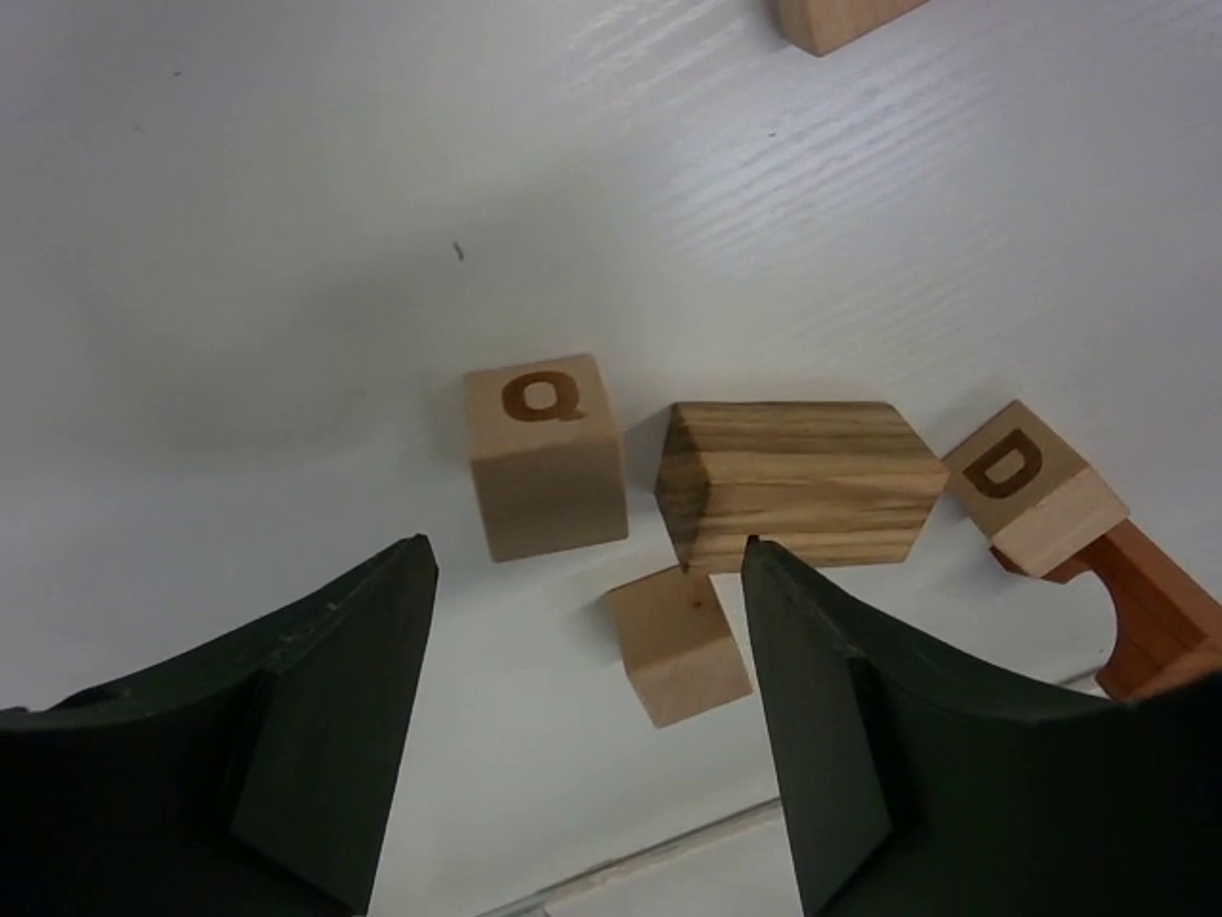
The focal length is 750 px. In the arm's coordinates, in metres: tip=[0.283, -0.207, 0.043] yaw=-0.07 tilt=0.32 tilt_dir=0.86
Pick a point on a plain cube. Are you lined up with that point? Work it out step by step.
Plain cube: pixel (678, 648)
Where the gripper would land: (577, 523)
Error right in the picture ~ 0.026 m
Error up in the picture ~ -0.053 m
Picture right, in the arm's axes = (cos(yaw), sin(yaw)) = (cos(-0.07), sin(-0.07)) = (0.998, -0.070)
Picture up, in the arm's axes = (-sin(yaw), cos(yaw)) = (0.070, 0.998)
Move = error right * picture right + error up * picture up = 0.026 * (0.998, -0.070) + (-0.053) * (0.070, 0.998) = (0.022, -0.055) m
Goal = tip + move = (0.283, -0.207) + (0.022, -0.055) = (0.305, -0.262) m
Distance to move = sqrt(0.022**2 + (-0.055)**2) = 0.059 m
Lined up (within 0.02 m)? 0.059 >= 0.02, so no
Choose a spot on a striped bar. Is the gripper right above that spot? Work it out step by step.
Striped bar: pixel (802, 484)
Where the gripper would land: (577, 523)
Error right in the picture ~ 0.050 m
Error up in the picture ~ 0.002 m
Picture right, in the arm's axes = (cos(yaw), sin(yaw)) = (cos(-0.07), sin(-0.07)) = (0.998, -0.070)
Picture up, in the arm's axes = (-sin(yaw), cos(yaw)) = (0.070, 0.998)
Move = error right * picture right + error up * picture up = 0.050 * (0.998, -0.070) + 0.002 * (0.070, 0.998) = (0.050, -0.002) m
Goal = tip + move = (0.283, -0.207) + (0.050, -0.002) = (0.333, -0.209) m
Distance to move = sqrt(0.050**2 + (-0.002)**2) = 0.050 m
Lined up (within 0.02 m)? 0.050 >= 0.02, so no
